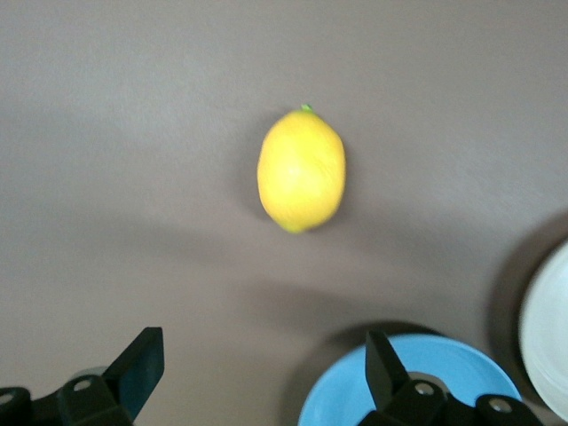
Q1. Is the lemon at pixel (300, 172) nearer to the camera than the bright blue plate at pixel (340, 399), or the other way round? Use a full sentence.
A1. Of the bright blue plate at pixel (340, 399) and the lemon at pixel (300, 172), the one in front from the camera's view is the lemon.

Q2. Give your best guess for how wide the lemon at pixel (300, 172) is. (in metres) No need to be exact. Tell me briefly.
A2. Edge to edge, the lemon at pixel (300, 172) spans 0.07 metres.

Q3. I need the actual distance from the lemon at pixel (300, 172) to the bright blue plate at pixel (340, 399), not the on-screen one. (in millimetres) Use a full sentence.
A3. distance from the lemon at pixel (300, 172) to the bright blue plate at pixel (340, 399) is roughly 213 millimetres

